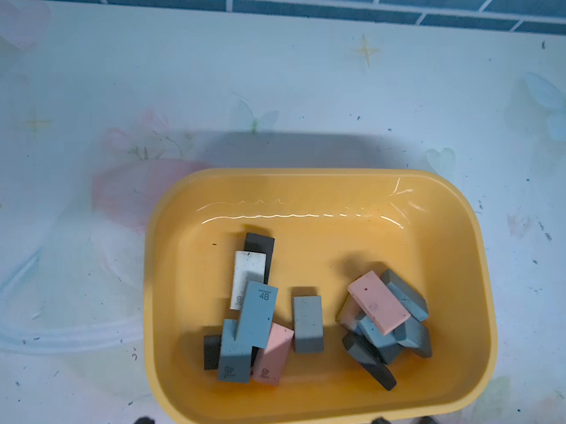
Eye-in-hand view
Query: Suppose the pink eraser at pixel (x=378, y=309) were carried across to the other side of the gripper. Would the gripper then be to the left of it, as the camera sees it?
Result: no
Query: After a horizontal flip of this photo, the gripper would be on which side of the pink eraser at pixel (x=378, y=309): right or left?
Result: right
